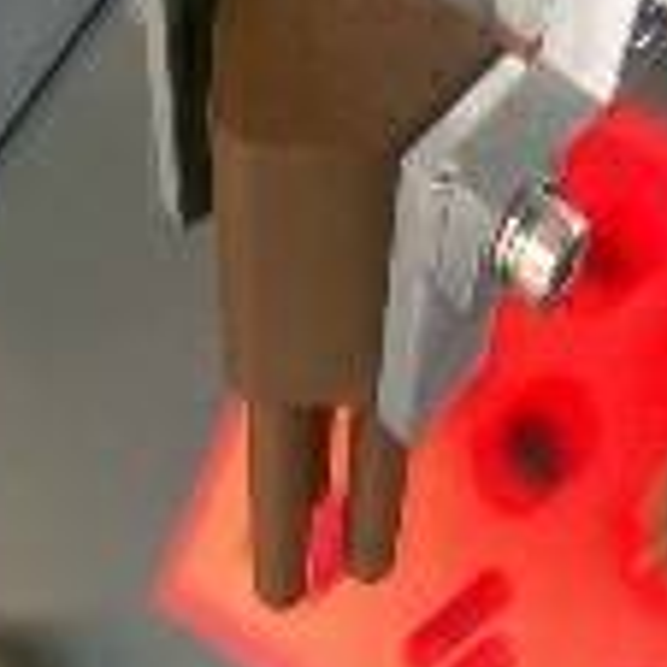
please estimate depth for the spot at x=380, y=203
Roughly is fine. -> I'd estimate 5 inches.
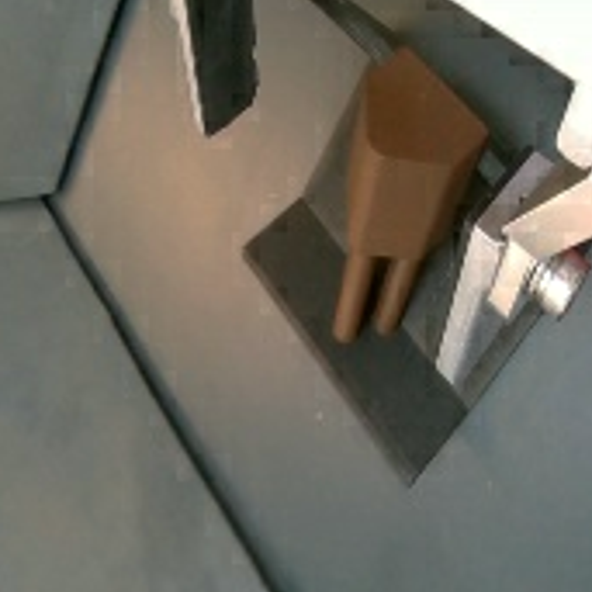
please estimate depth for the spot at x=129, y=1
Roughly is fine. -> I'd estimate 14 inches.
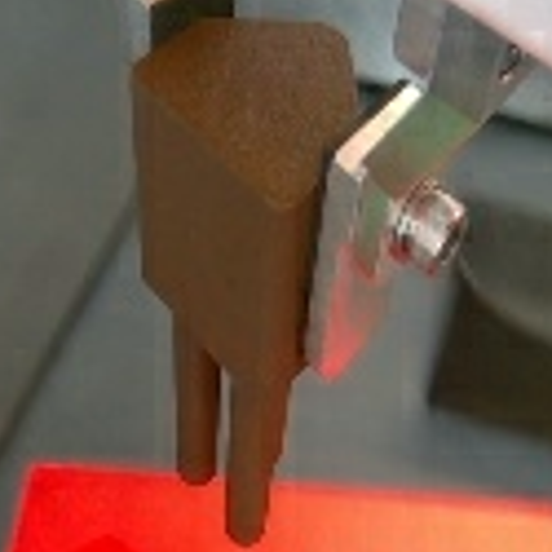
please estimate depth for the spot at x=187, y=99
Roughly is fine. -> I'd estimate 5 inches.
